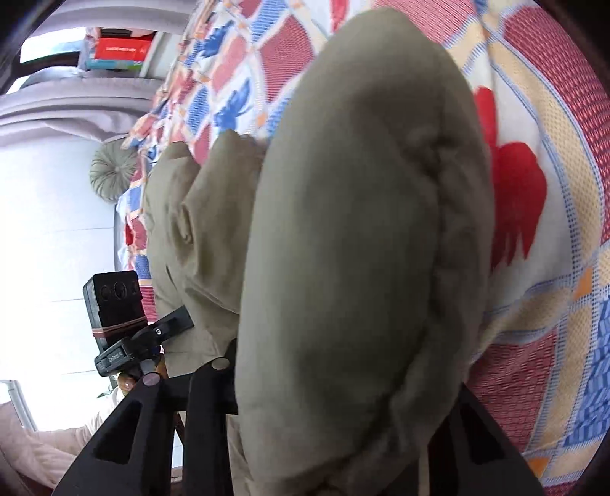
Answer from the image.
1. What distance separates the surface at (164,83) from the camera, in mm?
Roughly 572 mm.
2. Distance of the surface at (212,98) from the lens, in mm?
Roughly 393 mm.
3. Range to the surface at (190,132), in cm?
Roughly 47.7 cm.
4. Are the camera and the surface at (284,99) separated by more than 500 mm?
No.
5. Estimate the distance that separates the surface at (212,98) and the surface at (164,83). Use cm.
Roughly 47.0 cm.
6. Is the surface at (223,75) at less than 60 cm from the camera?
Yes.
